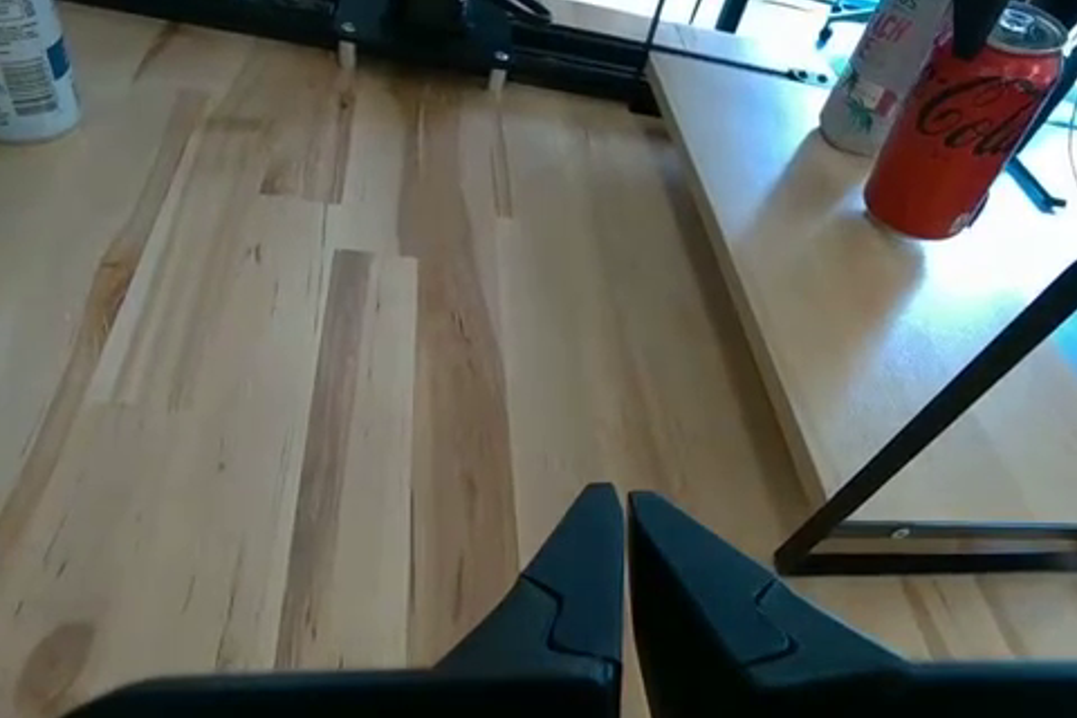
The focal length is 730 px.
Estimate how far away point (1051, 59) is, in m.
0.377
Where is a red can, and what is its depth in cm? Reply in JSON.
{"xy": [972, 102], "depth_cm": 38.8}
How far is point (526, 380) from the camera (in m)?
0.360
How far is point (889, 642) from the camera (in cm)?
31.2
